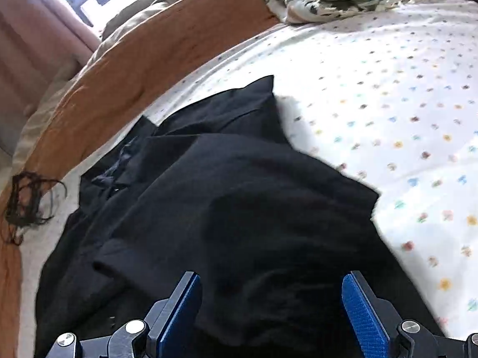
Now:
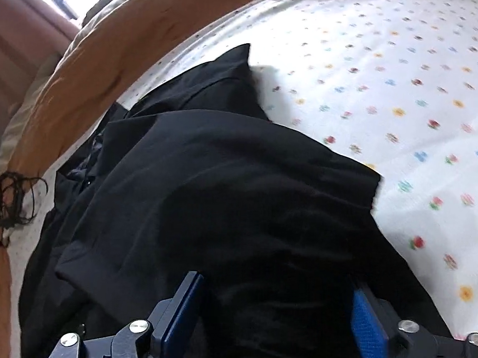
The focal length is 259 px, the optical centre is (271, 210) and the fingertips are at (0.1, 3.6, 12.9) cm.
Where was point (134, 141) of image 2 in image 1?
[176, 157]
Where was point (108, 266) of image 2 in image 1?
[151, 259]
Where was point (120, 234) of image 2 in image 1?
[164, 232]
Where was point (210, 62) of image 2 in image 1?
[238, 90]
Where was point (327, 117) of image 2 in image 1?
[340, 147]
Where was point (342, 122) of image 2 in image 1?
[352, 151]
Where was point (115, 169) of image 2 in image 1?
[163, 181]
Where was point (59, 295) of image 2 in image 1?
[89, 290]
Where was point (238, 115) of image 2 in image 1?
[269, 142]
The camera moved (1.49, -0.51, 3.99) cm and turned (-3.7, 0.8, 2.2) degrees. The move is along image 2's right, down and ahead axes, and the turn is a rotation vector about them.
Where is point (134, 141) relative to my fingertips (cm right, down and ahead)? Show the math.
In image 1: (176, 157)
Lens distortion: too large to triangulate
Estimated depth: about 19.0 cm
Right of the camera: about -11.5 cm
Down from the camera: about -5.8 cm
Offset = (right, down, depth) - fingertips = (-11.5, -5.8, 19.0) - (0.1, 3.6, 12.9) = (-11.6, -9.4, 6.1) cm
Would closing now pinch that exact spot? no
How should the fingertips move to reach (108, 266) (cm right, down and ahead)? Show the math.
In image 1: (151, 259)
Lens distortion: too large to triangulate
Estimated depth: about 13.7 cm
Right of the camera: about -10.2 cm
Down from the camera: about 3.5 cm
Offset = (right, down, depth) - fingertips = (-10.2, 3.5, 13.7) - (0.1, 3.6, 12.9) = (-10.3, -0.1, 0.8) cm
Would closing now pinch that exact spot? no
